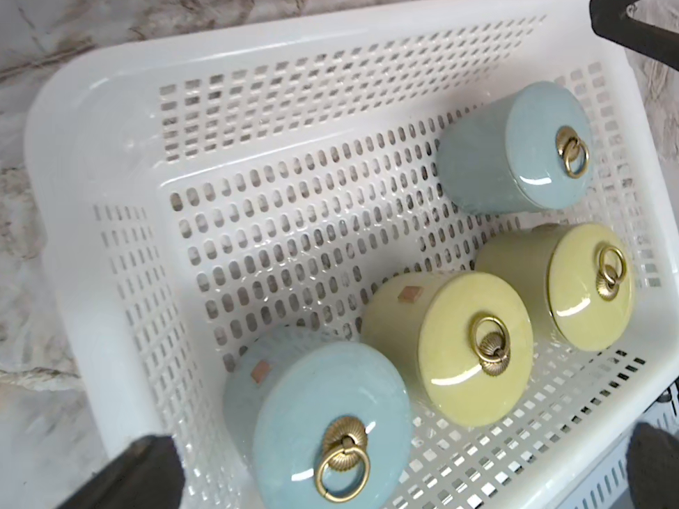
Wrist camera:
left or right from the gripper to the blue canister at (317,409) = Left.
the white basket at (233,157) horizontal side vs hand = Left.
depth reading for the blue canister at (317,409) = 211 millimeters.
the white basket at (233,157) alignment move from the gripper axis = Left by 104 millimeters; down by 25 millimeters.
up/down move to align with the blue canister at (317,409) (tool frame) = Down by 89 millimeters.
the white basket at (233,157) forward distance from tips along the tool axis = 202 millimeters.
